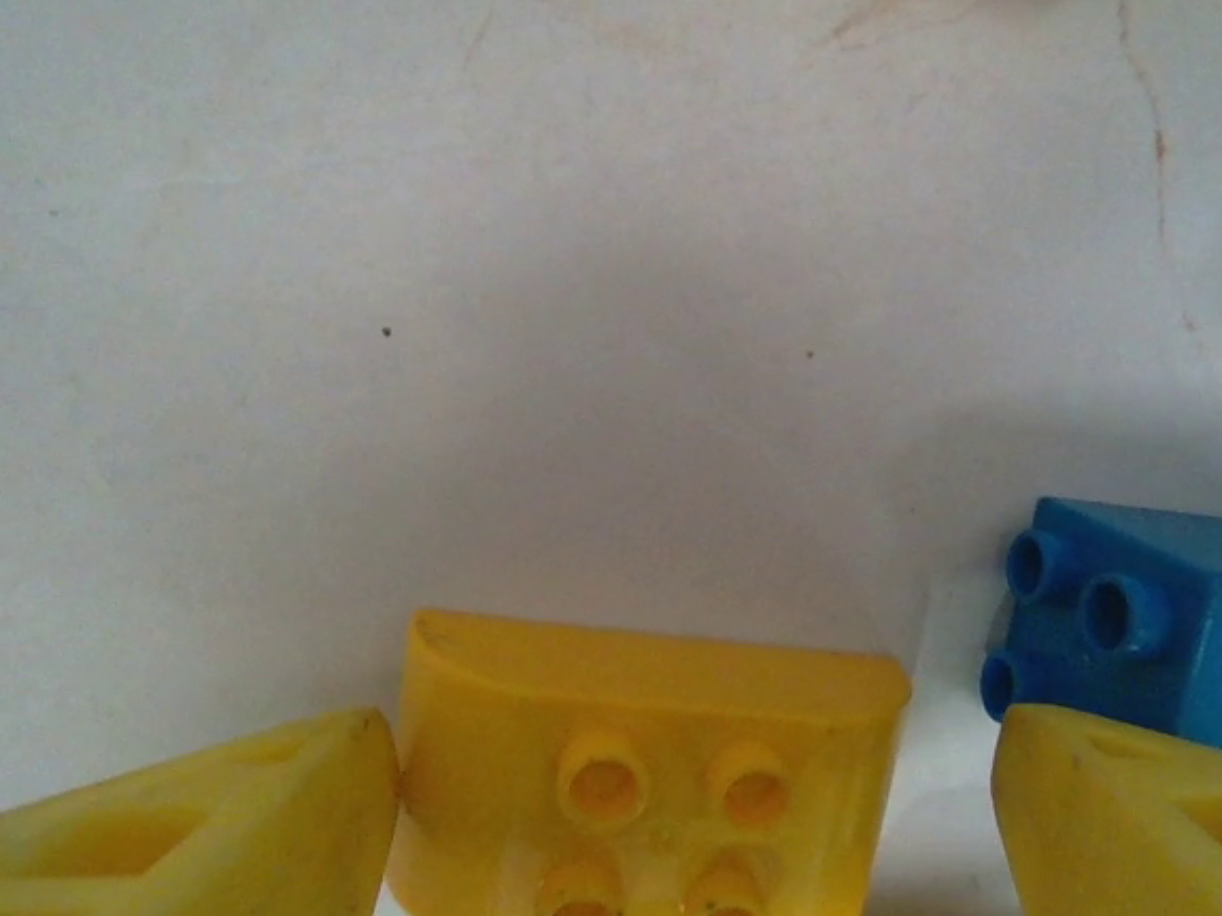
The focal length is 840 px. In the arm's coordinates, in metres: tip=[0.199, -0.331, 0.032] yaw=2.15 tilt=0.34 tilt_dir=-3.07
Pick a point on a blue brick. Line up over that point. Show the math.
Blue brick: at (1201, 630)
Going straight down, the gripper lands at: (695, 749)
Gap right in the picture ≈ 0.048 m
Gap up in the picture ≈ 0.017 m
Picture right, in the arm's axes = (cos(yaw), sin(yaw)) = (cos(2.15), sin(2.15)) = (-0.547, 0.837)
Picture up, in the arm's axes = (-sin(yaw), cos(yaw)) = (-0.837, -0.547)
Move = gap right × picture right + gap up × picture up = 0.048 × (-0.547, 0.837) + 0.017 × (-0.837, -0.547) = (-0.040, 0.031) m
Goal = tip + move = (0.199, -0.331) + (-0.040, 0.031) = (0.159, -0.300) m
Length of the move = √((-0.040)² + 0.031²) = 0.051 m
Already lined up (within 0.02 m)? 0.051 ≥ 0.02, so no
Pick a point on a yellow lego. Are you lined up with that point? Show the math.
Yellow lego: at (617, 789)
Going straight down, the gripper lands at: (695, 749)
Gap right in the picture ≈ -0.009 m
Gap up in the picture ≈ 0.000 m
Picture right, in the arm's axes = (cos(yaw), sin(yaw)) = (cos(2.15), sin(2.15)) = (-0.547, 0.837)
Picture up, in the arm's axes = (-sin(yaw), cos(yaw)) = (-0.837, -0.547)
Move = gap right × picture right + gap up × picture up = -0.009 × (-0.547, 0.837) + 0.000 × (-0.837, -0.547) = (0.005, -0.008) m
Goal = tip + move = (0.199, -0.331) + (0.005, -0.008) = (0.204, -0.339) m
Length of the move = √(0.005² + (-0.008)²) = 0.009 m
Lined up (within 0.02 m)? 0.009 < 0.02, so yes
